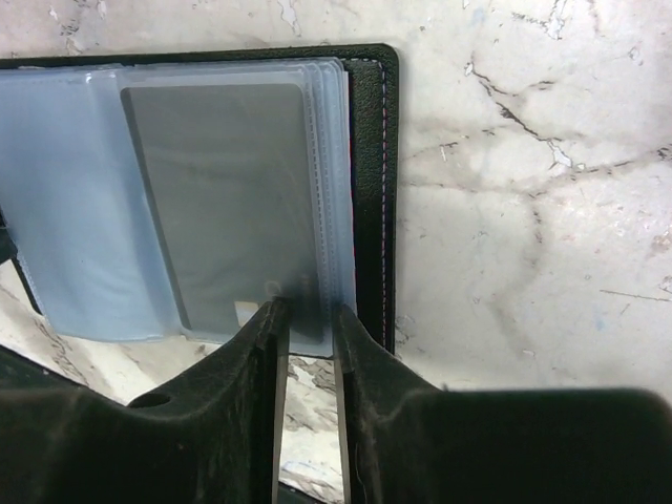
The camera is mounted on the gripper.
What is the distance between the camera and the grey credit card near x=229, y=200? A rough figure will do.
=> 14 centimetres.
Work out whether the spot at x=645, y=339 or the spot at x=260, y=365 is the more distant one.
=> The spot at x=645, y=339.
Checking: how far is the spot at x=371, y=368 from my camera right now? A rough figure will do.
=> 9 centimetres.
How far does the spot at x=140, y=373 lie from the point of view of this shot? A rough figure will do.
=> 21 centimetres.
How far does the camera sit from the spot at x=331, y=300? A rough figure will do.
=> 15 centimetres.
Which one is less deep in the scene, the spot at x=663, y=271 or the spot at x=492, y=314?
=> The spot at x=663, y=271.
